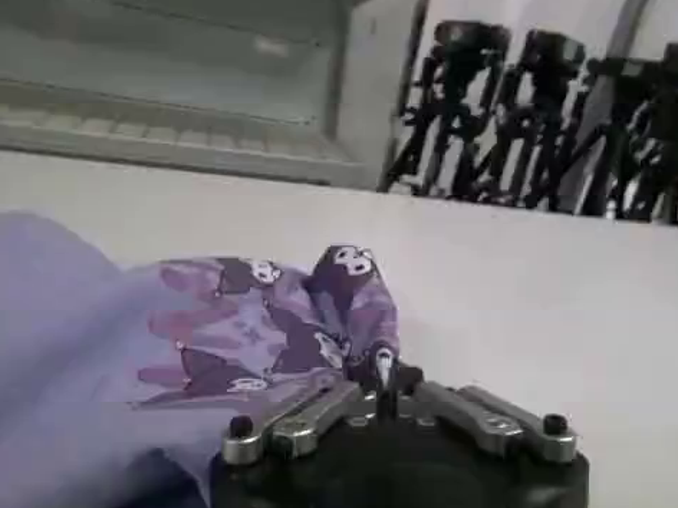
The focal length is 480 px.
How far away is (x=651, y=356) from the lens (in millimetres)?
328

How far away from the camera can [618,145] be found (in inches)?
50.90

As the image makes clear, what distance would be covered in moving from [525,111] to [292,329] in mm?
1176

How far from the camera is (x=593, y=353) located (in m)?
0.32

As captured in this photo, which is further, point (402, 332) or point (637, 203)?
point (637, 203)

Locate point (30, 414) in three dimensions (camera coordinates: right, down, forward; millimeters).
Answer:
(-121, 63, 188)

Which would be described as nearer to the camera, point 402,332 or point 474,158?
point 402,332

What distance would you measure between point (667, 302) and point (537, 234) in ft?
0.52

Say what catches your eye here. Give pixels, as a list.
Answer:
- T-shirt (52, 347)

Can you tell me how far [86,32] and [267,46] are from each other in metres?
0.40

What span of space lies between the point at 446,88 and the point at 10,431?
43.94 inches

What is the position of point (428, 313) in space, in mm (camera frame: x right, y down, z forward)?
(63, 42, 328)

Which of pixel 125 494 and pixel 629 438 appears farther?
pixel 629 438

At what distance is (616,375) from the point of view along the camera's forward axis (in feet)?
0.98

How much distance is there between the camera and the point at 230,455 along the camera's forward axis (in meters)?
0.13

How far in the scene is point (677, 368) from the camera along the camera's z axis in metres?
0.32

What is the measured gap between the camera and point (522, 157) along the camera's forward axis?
1239mm

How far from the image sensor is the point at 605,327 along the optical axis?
35.6cm
